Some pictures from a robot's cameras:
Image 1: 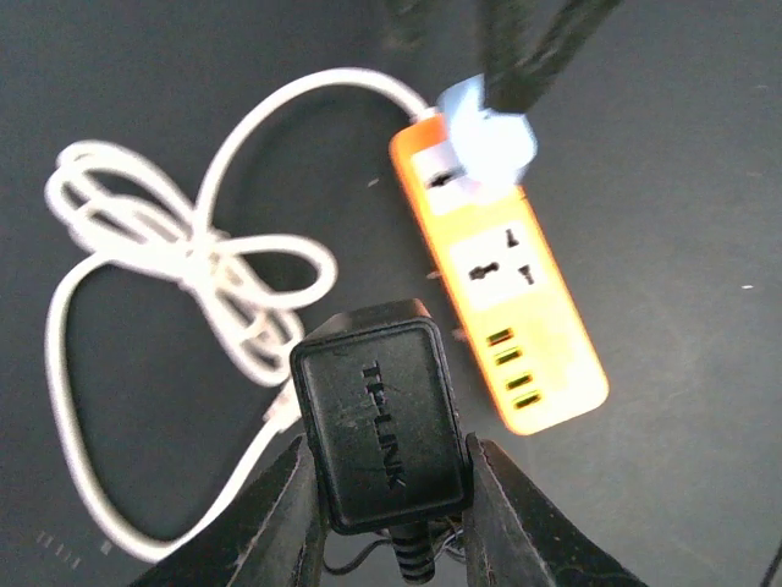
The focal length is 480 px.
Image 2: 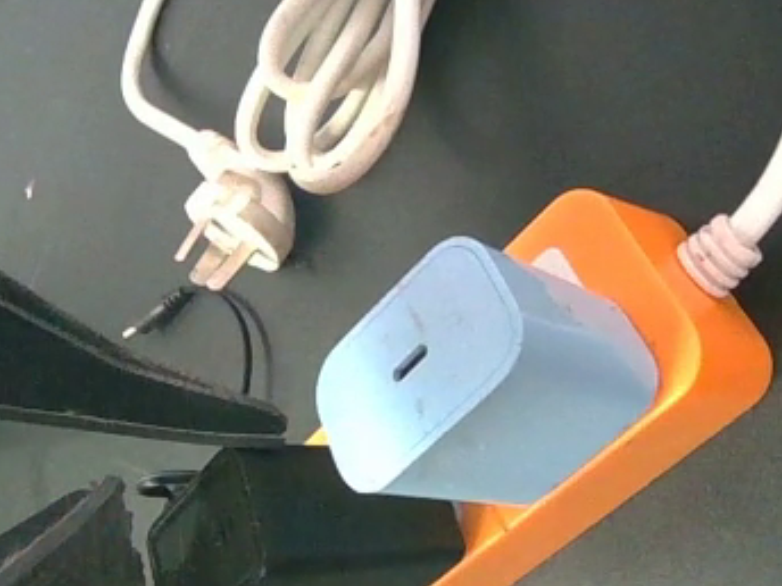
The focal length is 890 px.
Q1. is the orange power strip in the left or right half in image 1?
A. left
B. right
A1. B

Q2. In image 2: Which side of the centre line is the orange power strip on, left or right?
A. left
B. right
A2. B

